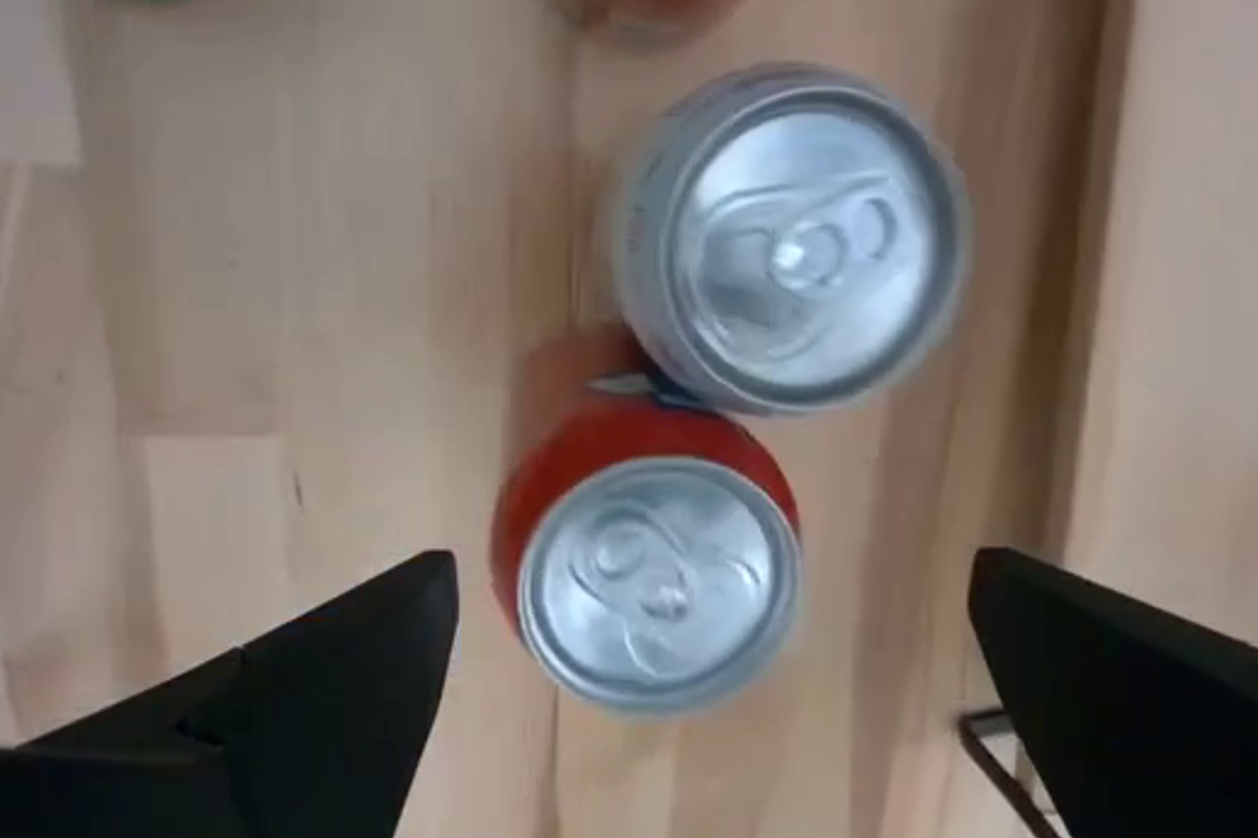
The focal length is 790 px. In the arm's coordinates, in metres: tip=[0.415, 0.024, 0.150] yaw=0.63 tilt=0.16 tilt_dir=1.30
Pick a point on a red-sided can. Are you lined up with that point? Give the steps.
Red-sided can: pixel (647, 555)
Going straight down, the gripper lands at: (683, 490)
Offset right in the image ≈ -0.007 m
Offset up in the image ≈ -0.012 m
Image right, in the arm's axes = (cos(yaw), sin(yaw)) = (cos(0.63), sin(0.63)) = (0.808, 0.589)
Image up, in the arm's axes = (-sin(yaw), cos(yaw)) = (-0.589, 0.808)
Move = offset right × image right + offset up × image up = -0.007 × (0.808, 0.589) + (-0.012) × (-0.589, 0.808) = (0.001, -0.014) m
Goal = tip + move = (0.415, 0.024) + (0.001, -0.014) = (0.416, 0.010) m
Length of the move = √(0.001² + (-0.014)²) = 0.014 m
Lined up (within 0.02 m)? 0.014 < 0.02, so yes
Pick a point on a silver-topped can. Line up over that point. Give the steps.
Silver-topped can: pixel (788, 207)
Going straight down, the gripper lands at: (683, 490)
Offset right in the image ≈ 0.017 m
Offset up in the image ≈ 0.050 m
Image right, in the arm's axes = (cos(yaw), sin(yaw)) = (cos(0.63), sin(0.63)) = (0.808, 0.589)
Image up, in the arm's axes = (-sin(yaw), cos(yaw)) = (-0.589, 0.808)
Move = offset right × image right + offset up × image up = 0.017 × (0.808, 0.589) + 0.050 × (-0.589, 0.808) = (-0.016, 0.050) m
Goal = tip + move = (0.415, 0.024) + (-0.016, 0.050) = (0.399, 0.074) m
Length of the move = √((-0.016)² + 0.050²) = 0.052 m
Already lined up (within 0.02 m)? 0.052 ≥ 0.02, so no
